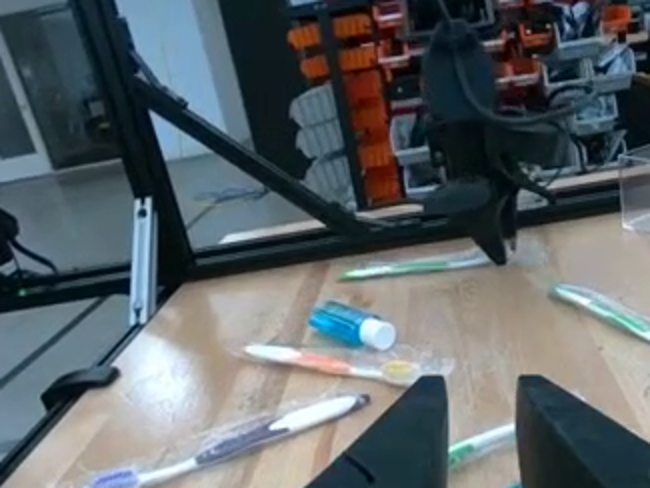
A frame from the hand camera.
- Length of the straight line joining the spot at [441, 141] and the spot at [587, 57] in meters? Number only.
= 1.827
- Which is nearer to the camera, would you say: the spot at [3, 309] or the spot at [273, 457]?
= spot at [273, 457]
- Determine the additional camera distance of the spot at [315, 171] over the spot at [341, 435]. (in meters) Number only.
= 2.513
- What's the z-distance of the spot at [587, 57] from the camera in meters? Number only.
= 2.143
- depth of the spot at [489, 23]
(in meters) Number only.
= 0.542
